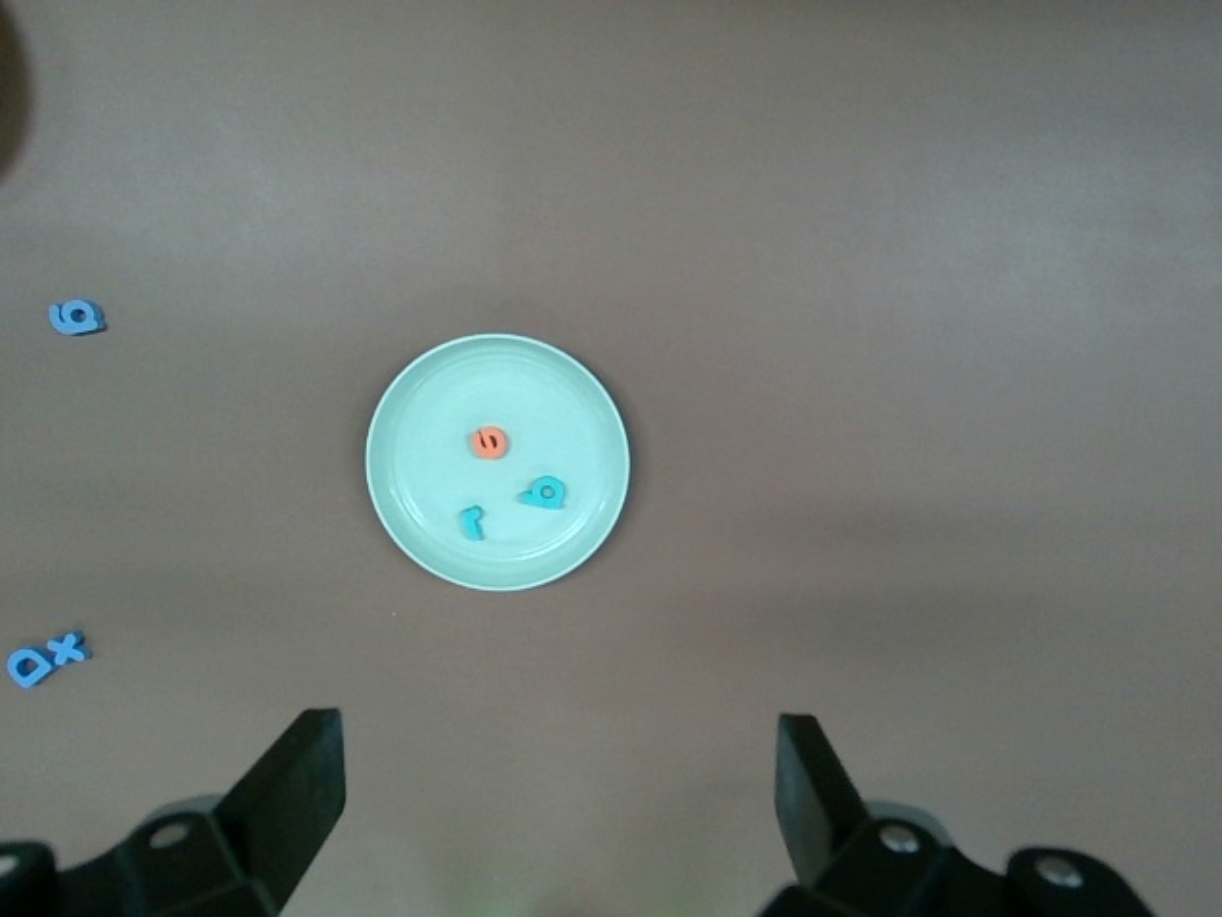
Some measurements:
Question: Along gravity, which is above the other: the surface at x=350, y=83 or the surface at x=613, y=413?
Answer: the surface at x=613, y=413

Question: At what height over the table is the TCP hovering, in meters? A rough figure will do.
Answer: 0.43 meters

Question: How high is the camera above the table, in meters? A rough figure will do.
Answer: 0.58 meters

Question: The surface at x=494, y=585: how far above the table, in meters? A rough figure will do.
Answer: 0.02 meters

